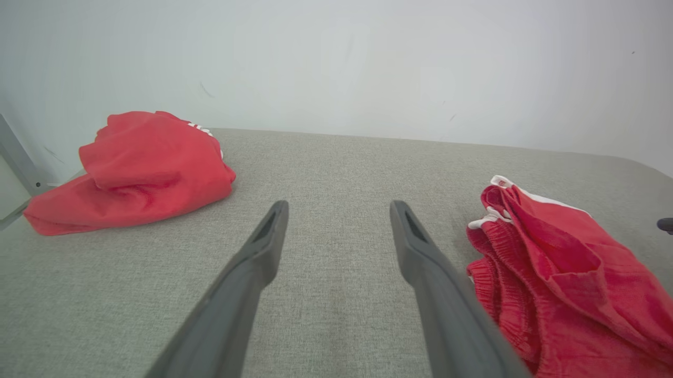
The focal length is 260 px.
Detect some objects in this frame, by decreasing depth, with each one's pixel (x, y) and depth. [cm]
red cloth garment: [141, 167], 21.6 cm
red cloth garment: [571, 300], 15.0 cm

